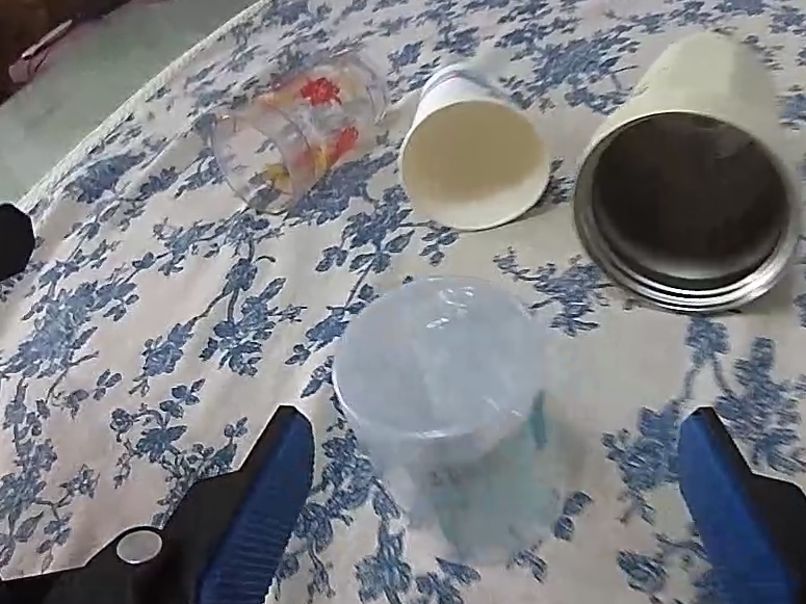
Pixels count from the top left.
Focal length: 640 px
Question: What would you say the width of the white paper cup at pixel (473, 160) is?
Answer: Probably around 2.8 in.

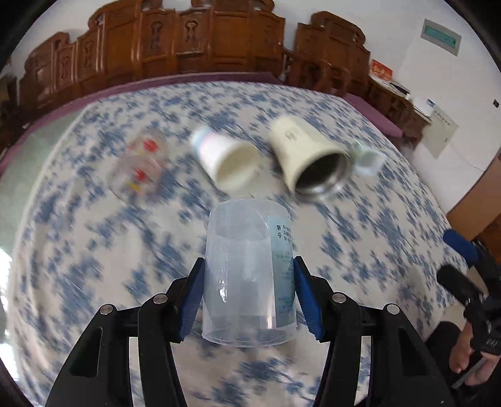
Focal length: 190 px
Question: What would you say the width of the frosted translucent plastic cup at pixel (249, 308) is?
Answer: Probably around 1.9 in.

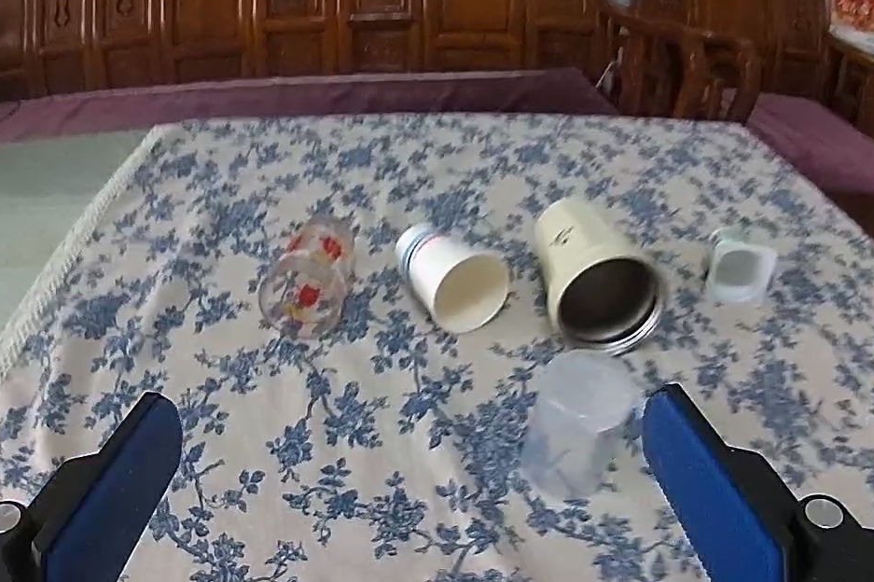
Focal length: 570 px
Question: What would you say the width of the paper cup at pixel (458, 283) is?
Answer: Probably around 2.4 in.

